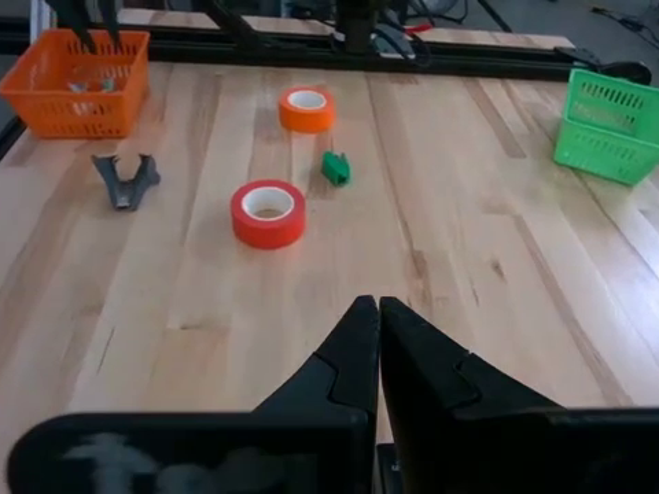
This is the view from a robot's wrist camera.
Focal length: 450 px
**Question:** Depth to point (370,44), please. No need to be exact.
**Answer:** 60 cm.

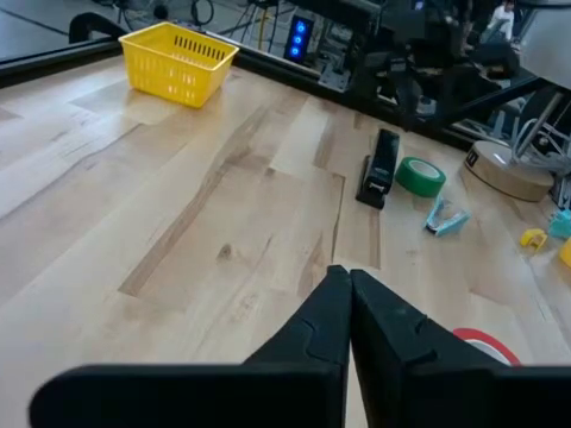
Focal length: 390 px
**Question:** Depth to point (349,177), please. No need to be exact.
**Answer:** 43 cm.

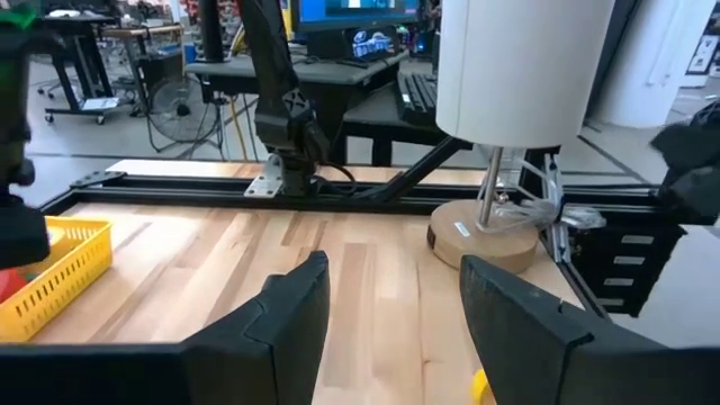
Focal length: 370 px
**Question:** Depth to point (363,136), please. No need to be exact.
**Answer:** 86 cm.

